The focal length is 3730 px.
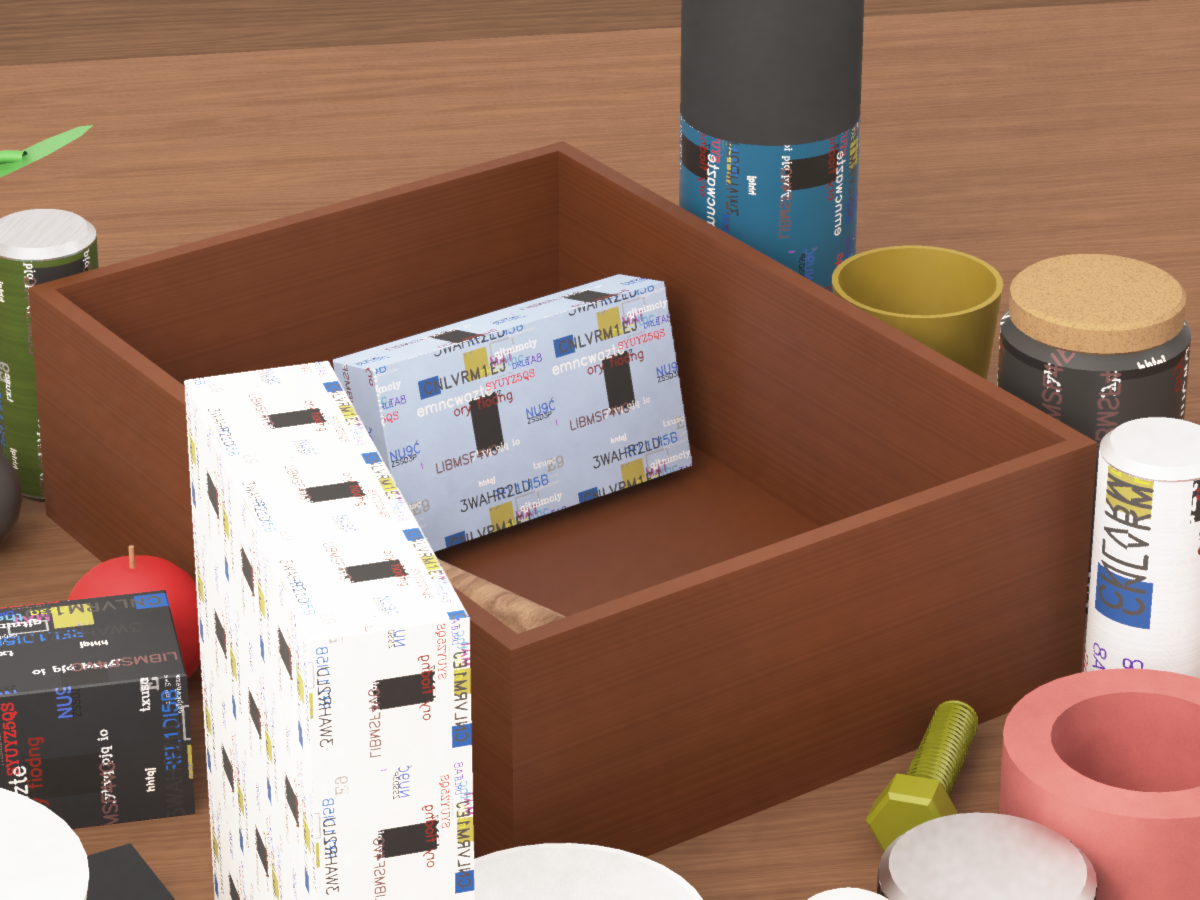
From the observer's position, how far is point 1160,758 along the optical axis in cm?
155.4

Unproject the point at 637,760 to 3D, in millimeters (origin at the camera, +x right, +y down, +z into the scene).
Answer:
(15, 125, 1496)

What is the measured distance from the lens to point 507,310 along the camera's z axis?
176.3 cm

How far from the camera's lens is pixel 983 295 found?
5.772 feet

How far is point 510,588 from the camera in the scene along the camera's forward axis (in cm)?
170.9

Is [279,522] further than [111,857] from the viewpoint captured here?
No

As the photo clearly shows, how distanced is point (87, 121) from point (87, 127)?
1093 mm

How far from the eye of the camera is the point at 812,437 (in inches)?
68.72

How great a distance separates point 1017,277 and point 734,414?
0.607 ft

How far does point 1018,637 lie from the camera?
5.261ft

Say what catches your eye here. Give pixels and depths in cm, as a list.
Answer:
- bolt [926,776]: 152.8 cm
- box [525,407]: 173.6 cm

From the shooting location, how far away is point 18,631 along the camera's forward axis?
5.073 feet

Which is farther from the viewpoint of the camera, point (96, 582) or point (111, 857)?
point (96, 582)

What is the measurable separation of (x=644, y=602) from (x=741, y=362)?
0.334 meters

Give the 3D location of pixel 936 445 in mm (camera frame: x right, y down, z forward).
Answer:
(150, -2, 1666)

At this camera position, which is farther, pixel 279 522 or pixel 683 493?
pixel 683 493

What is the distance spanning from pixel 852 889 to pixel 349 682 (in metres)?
0.294

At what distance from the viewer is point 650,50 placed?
2.307 m
